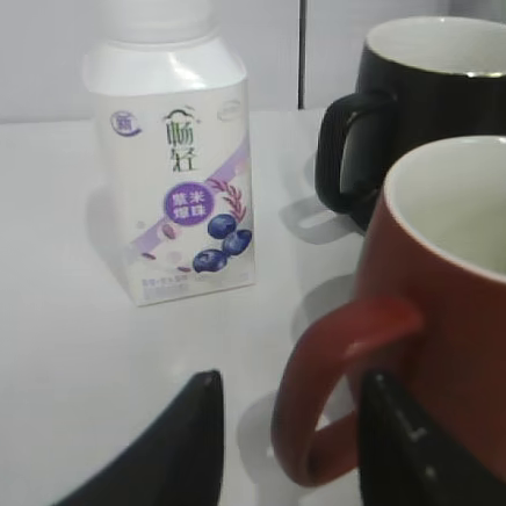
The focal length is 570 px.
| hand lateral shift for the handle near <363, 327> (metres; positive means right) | 0.02 |
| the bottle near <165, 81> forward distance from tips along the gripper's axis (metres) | 0.10 |
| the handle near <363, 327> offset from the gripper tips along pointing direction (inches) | 1 |
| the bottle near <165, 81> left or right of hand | left |
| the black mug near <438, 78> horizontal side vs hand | right |
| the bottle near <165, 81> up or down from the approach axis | up |
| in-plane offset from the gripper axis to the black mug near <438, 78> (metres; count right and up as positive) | 0.06, 0.06 |
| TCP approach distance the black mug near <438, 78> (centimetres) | 14 |
